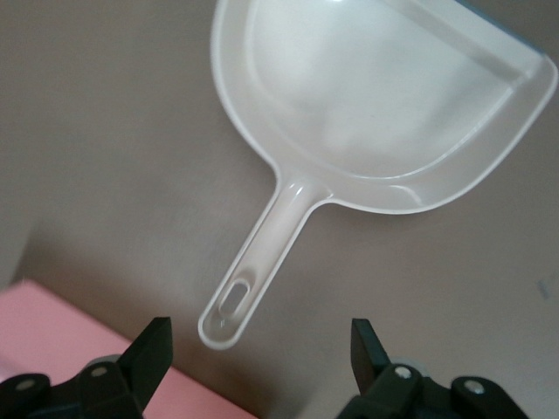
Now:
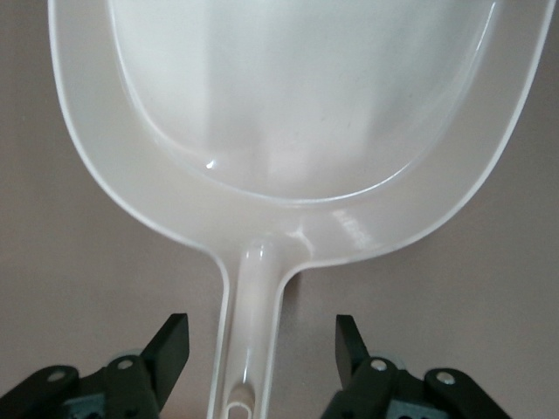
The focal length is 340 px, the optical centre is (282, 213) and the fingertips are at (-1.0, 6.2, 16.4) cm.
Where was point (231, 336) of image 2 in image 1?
[257, 233]
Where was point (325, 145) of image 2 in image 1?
[363, 135]
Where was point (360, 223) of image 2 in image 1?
[370, 194]
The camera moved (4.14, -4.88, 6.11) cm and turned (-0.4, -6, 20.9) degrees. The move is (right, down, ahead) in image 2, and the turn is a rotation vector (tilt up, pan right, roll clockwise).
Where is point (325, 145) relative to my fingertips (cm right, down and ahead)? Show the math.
In image 1: (363, 135)
Lens distortion: small
Without the rotation = (363, 135) rotated by (0.4, 6, -20.9) degrees = (366, 99)
Parallax in y = 99 − 145 = -46 px
Pixels from centre = 99 − 213 = -114 px
Depth = (focal length × move down − pixels from centre × move ahead) / parallax = (340 × (-4.88) − (-114) × 6.11) / (-46) = (-1659.2 − (-696.54)) / (-46) = -962.66 / (-46) = 20.9 cm
Right of the camera = (x − centre x) × depth / focal length = (325 − 282) × 20.9 / 340 = 2.6 cm
Down from the camera = (y − centre y) × depth / focal length = (145 − 213) × 20.9 / 340 = -4.2 cm
From the fingertips = (right, down, depth) − fingertips = (2.6, -4.2, 20.9) − (-1.0, 6.2, 16.4) = (3.6, -10.4, 4.5) cm
Would the fingertips close on that exact spot? no
